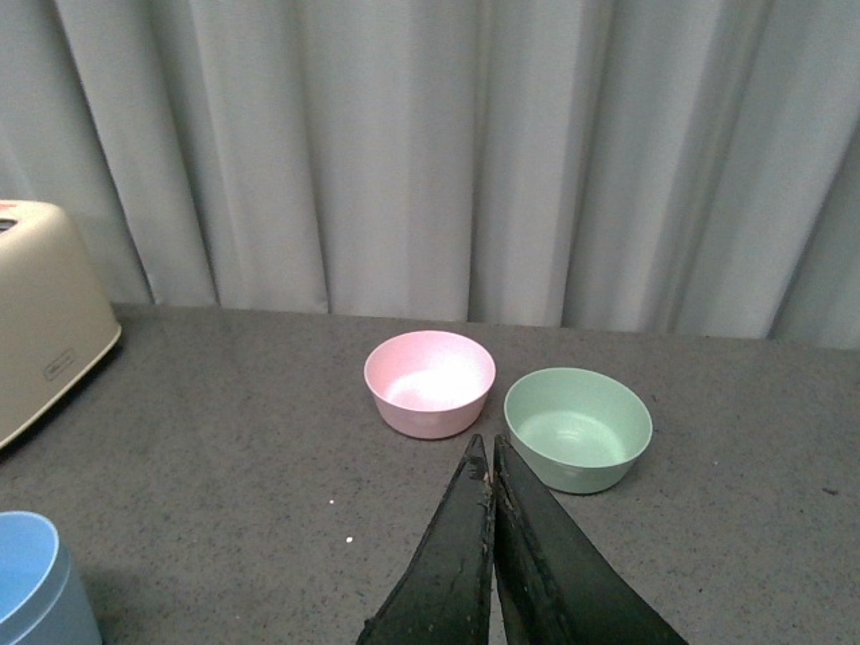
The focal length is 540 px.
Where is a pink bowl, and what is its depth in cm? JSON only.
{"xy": [427, 379], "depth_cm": 54.4}
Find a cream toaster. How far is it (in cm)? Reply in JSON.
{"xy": [58, 321], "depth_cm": 50.0}
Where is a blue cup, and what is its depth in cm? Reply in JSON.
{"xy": [46, 610], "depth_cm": 26.2}
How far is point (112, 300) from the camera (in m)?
0.680
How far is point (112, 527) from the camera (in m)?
0.400
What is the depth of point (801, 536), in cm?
39.1
